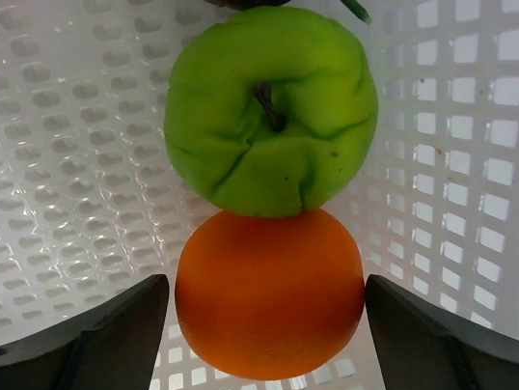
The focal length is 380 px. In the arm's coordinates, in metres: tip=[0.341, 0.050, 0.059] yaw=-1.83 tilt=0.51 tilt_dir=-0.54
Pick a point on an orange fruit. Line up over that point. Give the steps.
Orange fruit: pixel (265, 291)
Spot straight below the gripper: (264, 285)
Offset right in the picture ~ -0.002 m
Offset up in the picture ~ 0.013 m
Picture right, in the arm's axes = (cos(yaw), sin(yaw)) = (cos(-1.83), sin(-1.83)) = (-0.256, -0.967)
Picture up, in the arm's axes = (-sin(yaw), cos(yaw)) = (0.967, -0.256)
Move = offset right * picture right + offset up * picture up = -0.002 * (-0.256, -0.967) + 0.013 * (0.967, -0.256) = (0.013, -0.001) m
Target = tip + move = (0.341, 0.050) + (0.013, -0.001) = (0.354, 0.049) m
Length of the move = sqrt(0.013**2 + (-0.001)**2) = 0.013 m
Already lined up (within 0.02 m)? 0.013 < 0.02, so yes
